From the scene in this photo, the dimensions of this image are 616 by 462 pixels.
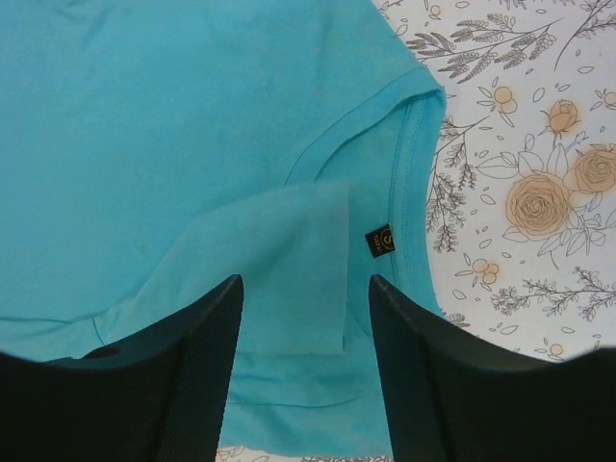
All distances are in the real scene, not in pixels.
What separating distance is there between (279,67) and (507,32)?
14.3 cm

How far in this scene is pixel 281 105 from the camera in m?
0.24

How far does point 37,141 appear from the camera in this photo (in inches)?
10.12

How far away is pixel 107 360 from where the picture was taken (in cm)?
6.8

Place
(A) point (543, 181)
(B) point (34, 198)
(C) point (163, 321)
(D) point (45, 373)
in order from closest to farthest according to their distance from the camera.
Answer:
1. (D) point (45, 373)
2. (C) point (163, 321)
3. (A) point (543, 181)
4. (B) point (34, 198)

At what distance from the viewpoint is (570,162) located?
232mm

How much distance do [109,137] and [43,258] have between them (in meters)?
0.10

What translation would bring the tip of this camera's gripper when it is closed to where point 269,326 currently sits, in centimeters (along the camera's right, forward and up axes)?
(-2.3, 8.9, -3.9)

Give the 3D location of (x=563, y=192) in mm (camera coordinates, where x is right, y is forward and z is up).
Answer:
(159, 233, 26)

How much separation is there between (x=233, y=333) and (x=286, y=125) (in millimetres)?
152

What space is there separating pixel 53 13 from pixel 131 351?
0.28m

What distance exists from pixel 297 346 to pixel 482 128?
18.0 centimetres

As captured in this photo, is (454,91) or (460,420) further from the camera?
(454,91)

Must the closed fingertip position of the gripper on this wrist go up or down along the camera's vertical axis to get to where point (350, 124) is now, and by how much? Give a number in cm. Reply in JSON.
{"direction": "up", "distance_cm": 8.8}

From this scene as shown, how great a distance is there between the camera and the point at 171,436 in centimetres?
7.6

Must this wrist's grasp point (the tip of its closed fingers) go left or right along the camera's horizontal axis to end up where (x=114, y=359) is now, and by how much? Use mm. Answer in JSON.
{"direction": "left", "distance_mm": 34}

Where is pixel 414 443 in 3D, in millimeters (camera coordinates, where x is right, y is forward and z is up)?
(25, 87, -48)

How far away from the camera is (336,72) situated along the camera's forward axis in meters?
0.24

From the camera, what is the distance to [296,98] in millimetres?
240

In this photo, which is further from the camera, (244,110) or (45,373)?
(244,110)

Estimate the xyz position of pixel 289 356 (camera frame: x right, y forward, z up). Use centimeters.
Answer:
(-1.3, 25.0, -8.0)

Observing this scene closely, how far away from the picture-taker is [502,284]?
0.781 ft

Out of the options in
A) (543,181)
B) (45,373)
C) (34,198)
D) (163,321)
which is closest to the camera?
(45,373)

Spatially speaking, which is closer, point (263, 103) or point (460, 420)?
point (460, 420)

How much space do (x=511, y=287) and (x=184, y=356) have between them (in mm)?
220

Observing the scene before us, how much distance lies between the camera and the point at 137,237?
255 millimetres

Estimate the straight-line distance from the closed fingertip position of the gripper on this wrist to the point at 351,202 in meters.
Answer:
0.10
